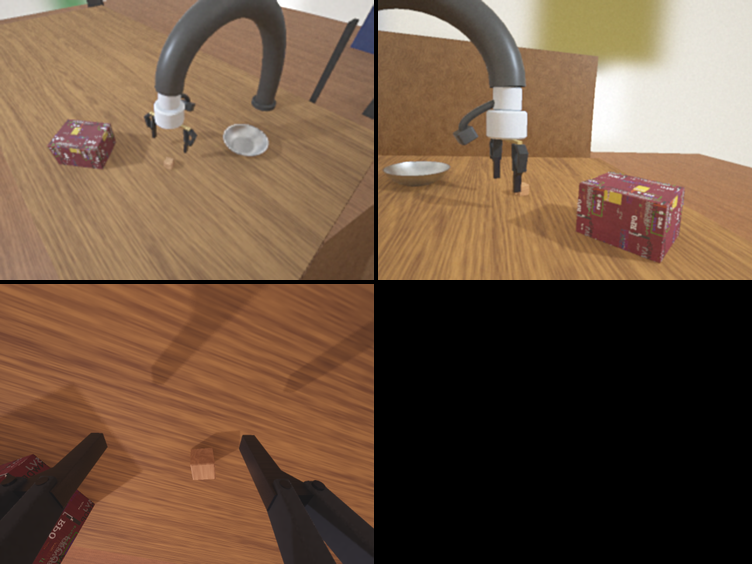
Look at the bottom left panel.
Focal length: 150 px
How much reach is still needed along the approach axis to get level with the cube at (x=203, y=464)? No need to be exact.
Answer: ~1 centimeter
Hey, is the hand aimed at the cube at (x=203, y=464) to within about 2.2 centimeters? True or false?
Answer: False
